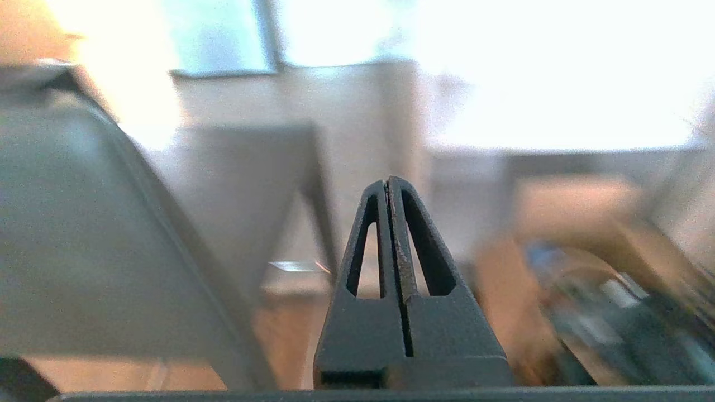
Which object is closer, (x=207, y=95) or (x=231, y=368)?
(x=231, y=368)

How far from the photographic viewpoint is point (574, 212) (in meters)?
0.81

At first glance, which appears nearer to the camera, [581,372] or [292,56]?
[581,372]

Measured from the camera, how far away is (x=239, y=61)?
2287mm

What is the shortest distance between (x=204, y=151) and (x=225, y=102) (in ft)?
5.40

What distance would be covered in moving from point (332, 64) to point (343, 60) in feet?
0.27

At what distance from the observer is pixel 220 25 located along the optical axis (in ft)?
7.04

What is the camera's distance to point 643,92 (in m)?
0.84

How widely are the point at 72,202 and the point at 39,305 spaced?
129mm

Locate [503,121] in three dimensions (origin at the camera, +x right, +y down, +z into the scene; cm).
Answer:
(31.1, -17.5, 77.4)

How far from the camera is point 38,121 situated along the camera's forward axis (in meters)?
0.17

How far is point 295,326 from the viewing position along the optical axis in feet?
3.09

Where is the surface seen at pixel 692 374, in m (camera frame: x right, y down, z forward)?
(0.451, 0.233, 0.482)

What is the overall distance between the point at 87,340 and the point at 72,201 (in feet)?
0.55

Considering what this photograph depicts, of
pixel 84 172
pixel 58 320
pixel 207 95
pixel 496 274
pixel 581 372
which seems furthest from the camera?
pixel 207 95

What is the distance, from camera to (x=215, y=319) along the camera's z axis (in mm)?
281

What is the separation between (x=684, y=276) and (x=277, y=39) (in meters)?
2.30

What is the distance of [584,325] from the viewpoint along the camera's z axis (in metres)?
0.64

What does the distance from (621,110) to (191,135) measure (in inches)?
34.92

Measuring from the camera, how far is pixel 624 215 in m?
0.81

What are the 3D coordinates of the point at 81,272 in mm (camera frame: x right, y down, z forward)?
(-184, 46, 234)

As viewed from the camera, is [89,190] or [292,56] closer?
[89,190]

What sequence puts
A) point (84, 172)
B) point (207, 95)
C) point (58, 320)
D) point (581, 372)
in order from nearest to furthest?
1. point (84, 172)
2. point (58, 320)
3. point (581, 372)
4. point (207, 95)
